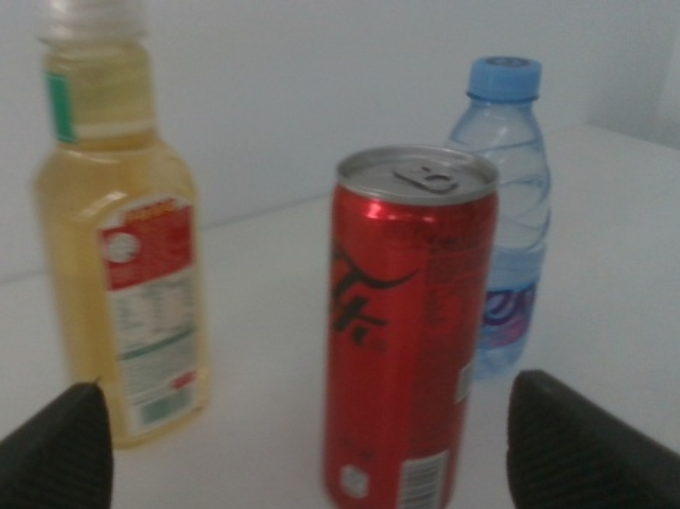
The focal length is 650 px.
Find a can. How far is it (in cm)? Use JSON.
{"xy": [409, 330], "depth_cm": 21.5}
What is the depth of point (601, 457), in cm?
8.8
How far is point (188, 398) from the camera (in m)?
0.32
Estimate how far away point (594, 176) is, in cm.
61.7
